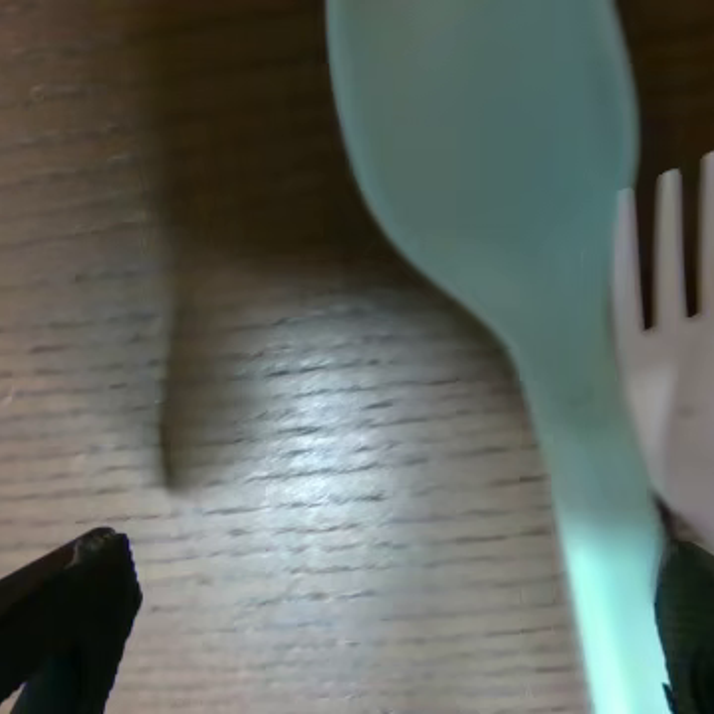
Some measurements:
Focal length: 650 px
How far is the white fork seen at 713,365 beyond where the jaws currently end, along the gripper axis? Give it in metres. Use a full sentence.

The axial distance from the jaws to the white fork seen at 713,365 is 0.010 m.

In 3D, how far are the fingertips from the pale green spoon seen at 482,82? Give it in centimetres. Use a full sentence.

The distance from the fingertips to the pale green spoon seen at 482,82 is 7.1 cm.

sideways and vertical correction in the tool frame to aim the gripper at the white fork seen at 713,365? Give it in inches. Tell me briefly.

Shift 1.8 in to the right and 1.3 in up.

